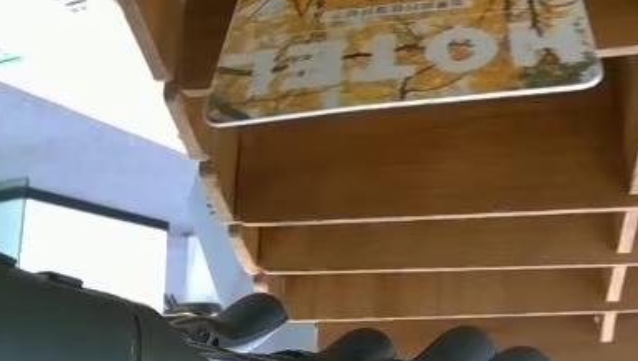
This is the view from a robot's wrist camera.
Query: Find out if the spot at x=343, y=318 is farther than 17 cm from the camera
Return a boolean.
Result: True
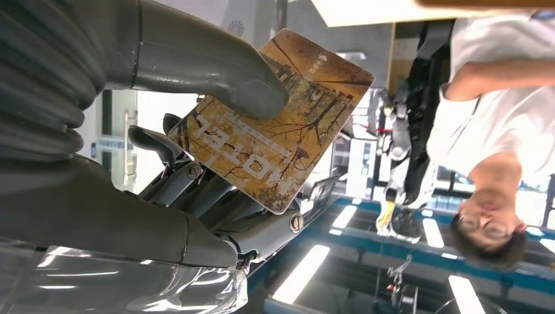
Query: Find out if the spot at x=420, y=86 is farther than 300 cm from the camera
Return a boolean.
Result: False
